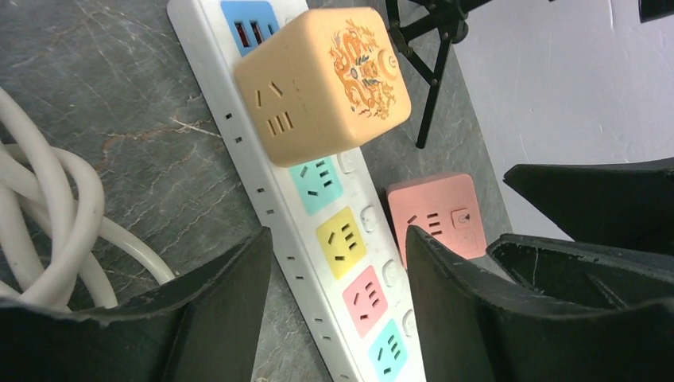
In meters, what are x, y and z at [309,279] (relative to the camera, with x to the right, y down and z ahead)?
(-0.018, 0.049, 0.191)

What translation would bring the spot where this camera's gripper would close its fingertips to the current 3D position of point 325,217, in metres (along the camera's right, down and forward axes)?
(-0.008, -0.004, 0.050)

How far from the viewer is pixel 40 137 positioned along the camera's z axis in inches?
4.48

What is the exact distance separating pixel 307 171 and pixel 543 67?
408 millimetres

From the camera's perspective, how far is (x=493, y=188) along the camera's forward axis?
1.621 feet

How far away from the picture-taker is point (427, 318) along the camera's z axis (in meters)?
0.111

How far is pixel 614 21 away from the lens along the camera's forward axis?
0.388 meters

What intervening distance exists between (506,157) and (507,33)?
0.583 feet

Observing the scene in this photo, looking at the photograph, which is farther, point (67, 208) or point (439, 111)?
point (439, 111)

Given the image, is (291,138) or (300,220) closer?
(291,138)

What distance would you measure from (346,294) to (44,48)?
0.183 m

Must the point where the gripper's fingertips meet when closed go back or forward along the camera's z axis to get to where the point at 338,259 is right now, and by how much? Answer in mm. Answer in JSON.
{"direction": "forward", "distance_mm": 53}

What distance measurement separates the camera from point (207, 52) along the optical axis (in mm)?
166

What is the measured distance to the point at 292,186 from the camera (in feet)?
0.606

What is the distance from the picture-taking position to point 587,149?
0.462 meters

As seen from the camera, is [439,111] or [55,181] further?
[439,111]

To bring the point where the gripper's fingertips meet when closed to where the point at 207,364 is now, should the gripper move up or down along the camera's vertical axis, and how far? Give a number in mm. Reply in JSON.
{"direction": "down", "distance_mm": 19}

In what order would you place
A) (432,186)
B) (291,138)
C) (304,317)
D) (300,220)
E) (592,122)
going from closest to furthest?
(291,138) → (300,220) → (304,317) → (432,186) → (592,122)

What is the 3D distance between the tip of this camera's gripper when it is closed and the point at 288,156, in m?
0.045

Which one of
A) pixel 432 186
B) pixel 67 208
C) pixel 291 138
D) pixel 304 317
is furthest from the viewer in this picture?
pixel 432 186

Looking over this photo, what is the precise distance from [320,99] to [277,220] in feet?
0.255

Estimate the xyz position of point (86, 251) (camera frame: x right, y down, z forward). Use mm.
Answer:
(-79, 18, 105)

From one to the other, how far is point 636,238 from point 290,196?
204mm

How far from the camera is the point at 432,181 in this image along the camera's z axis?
23.9 cm

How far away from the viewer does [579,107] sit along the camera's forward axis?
0.446m

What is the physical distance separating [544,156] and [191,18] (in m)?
0.495

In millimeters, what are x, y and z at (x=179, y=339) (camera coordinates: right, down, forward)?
(-30, 27, 63)
